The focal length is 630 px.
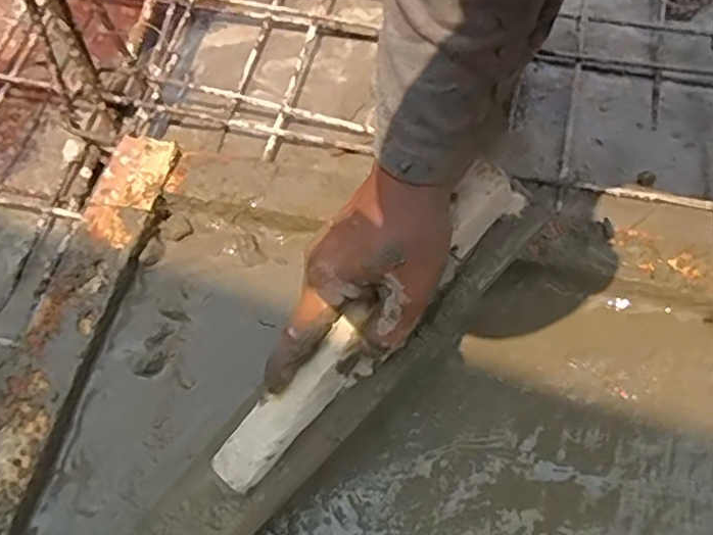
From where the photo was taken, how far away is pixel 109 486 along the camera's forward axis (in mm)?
494

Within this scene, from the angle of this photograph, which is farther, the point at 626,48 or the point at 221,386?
the point at 626,48

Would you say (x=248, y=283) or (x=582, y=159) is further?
(x=582, y=159)

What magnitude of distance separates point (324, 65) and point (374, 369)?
45.5cm

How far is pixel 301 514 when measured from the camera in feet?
1.52

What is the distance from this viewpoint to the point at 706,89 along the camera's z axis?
0.69 meters

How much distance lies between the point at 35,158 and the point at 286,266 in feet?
1.25

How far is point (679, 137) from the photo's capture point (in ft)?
2.18

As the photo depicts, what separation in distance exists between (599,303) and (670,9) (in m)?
0.45

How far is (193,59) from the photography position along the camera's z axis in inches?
31.18

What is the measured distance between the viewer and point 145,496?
0.48m

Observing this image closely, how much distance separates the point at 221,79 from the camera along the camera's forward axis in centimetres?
76.4

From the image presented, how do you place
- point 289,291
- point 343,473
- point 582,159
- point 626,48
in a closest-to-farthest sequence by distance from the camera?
point 343,473 → point 289,291 → point 582,159 → point 626,48

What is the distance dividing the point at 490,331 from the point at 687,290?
165mm

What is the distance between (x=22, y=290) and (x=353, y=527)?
1.390 feet

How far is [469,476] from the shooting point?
46.6 cm

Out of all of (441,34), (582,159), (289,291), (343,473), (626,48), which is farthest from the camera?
(626,48)

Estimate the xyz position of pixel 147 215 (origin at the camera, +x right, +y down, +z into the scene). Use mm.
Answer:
(-187, -46, 584)

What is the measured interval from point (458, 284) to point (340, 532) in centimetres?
20.2

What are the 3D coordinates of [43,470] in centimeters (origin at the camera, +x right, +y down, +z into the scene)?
(-24.2, 15.8, 49.8)

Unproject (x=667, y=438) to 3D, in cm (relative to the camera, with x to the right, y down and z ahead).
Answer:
(24.0, 13.2, 47.0)

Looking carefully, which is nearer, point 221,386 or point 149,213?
point 221,386

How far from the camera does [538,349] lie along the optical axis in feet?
1.68
